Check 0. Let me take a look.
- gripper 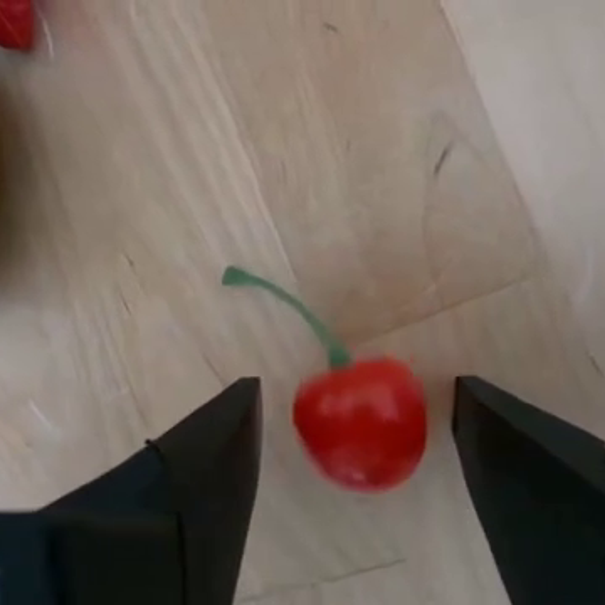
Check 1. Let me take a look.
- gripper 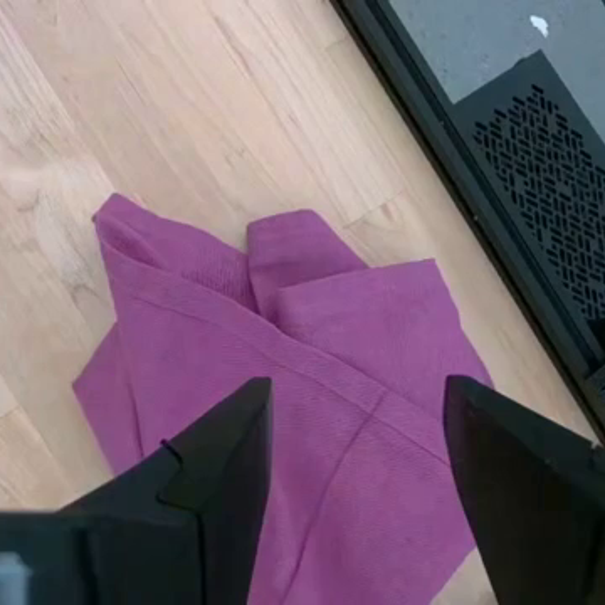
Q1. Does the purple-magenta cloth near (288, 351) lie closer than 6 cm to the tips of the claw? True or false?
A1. false

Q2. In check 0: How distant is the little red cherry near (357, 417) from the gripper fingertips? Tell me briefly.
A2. 0.9 cm from the fingertips.

